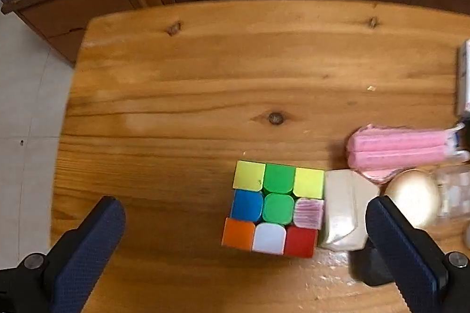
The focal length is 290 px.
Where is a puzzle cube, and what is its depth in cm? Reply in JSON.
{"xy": [269, 193], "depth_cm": 16.5}
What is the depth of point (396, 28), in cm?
25.9
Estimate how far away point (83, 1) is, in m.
0.672
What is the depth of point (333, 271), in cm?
19.0
